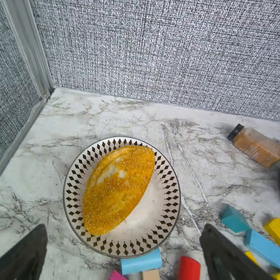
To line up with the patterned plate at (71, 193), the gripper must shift left.
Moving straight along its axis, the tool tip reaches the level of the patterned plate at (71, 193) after 140 mm.
